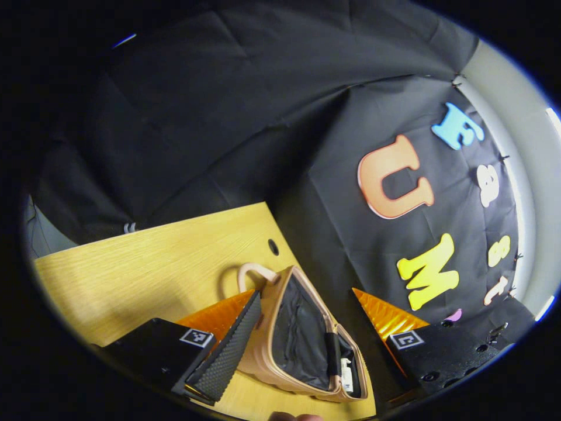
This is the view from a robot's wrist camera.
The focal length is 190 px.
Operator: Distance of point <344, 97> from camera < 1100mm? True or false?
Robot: True.
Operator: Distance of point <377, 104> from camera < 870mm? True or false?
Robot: True.
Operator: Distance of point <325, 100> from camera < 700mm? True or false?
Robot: True.
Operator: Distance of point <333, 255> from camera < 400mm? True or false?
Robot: False.
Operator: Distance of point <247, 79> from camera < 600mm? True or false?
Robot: True.
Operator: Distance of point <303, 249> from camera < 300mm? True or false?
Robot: False.
